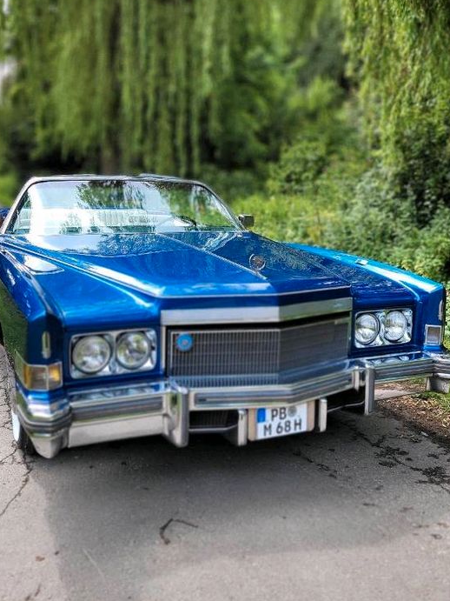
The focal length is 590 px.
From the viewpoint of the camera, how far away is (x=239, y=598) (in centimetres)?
251

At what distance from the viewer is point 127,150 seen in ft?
45.4

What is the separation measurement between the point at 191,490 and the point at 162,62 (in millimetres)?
11717

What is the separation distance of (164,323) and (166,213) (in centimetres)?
196

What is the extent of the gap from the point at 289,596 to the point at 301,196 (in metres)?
9.33

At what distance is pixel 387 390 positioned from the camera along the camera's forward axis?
11.8 ft

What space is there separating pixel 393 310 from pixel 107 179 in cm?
259

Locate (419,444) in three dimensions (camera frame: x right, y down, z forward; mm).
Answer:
(1246, 915, 3899)

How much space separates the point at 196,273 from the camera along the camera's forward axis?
3.34 m

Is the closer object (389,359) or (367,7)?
(389,359)

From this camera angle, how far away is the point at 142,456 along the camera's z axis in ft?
11.9

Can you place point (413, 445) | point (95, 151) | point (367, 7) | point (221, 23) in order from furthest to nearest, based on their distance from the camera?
point (95, 151), point (221, 23), point (367, 7), point (413, 445)

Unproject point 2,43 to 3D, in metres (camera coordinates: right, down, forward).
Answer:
(-4.55, -5.22, 11.73)

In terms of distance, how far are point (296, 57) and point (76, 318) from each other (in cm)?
2180

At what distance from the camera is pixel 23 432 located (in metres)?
3.49

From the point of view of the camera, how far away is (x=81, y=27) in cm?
1264

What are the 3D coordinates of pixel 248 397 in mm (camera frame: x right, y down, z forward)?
(120, 484, 3049)

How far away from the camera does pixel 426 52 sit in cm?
625

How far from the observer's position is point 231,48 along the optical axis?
14461 millimetres

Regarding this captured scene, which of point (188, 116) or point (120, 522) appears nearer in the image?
point (120, 522)

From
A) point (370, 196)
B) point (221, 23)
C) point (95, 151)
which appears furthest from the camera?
point (95, 151)

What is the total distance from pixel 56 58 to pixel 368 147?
789 cm

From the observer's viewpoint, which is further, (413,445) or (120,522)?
(413,445)
